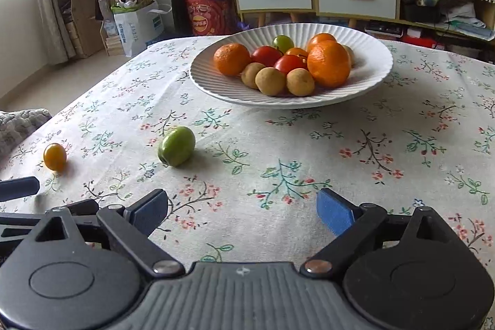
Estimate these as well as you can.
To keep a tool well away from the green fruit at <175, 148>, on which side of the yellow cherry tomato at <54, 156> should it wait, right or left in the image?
left
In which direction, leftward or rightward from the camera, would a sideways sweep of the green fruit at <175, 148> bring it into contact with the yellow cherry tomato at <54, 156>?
leftward
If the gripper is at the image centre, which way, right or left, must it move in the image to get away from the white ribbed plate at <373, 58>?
left
